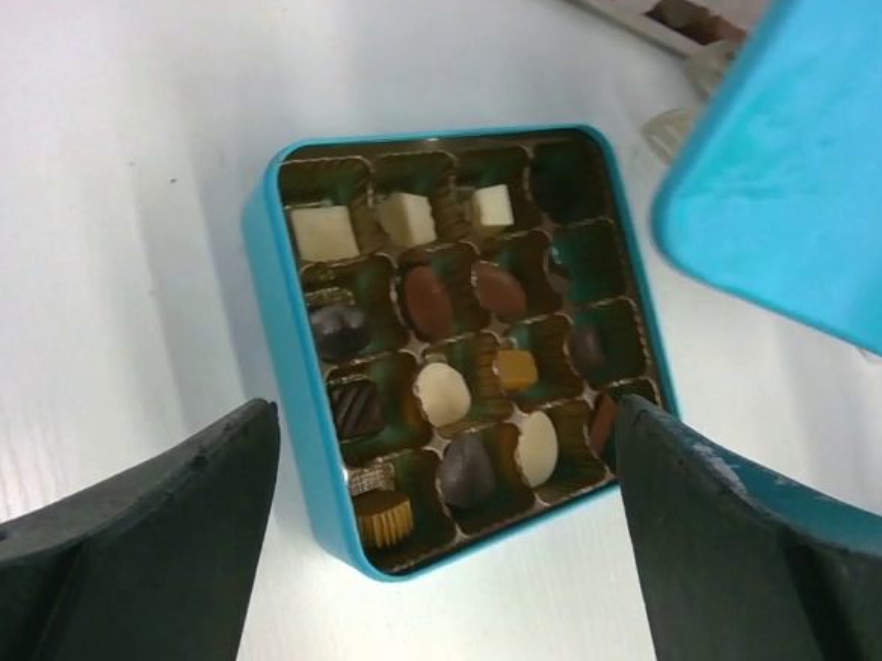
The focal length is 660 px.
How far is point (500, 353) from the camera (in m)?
0.32
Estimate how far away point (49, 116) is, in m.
0.27
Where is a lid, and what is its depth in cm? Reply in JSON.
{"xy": [869, 202], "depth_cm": 22.3}
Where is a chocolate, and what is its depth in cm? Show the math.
Location: (468, 479)
Opposite edges: (453, 441), (475, 505)
Size in pixels = √((475 - 453)² + (505 - 441)²) = 68 px
True size ≈ 3.1 cm
Distance from the camera = focal length × true size / size in pixels = 660 × 3.1 / 68 = 30.1 cm
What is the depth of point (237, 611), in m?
0.12
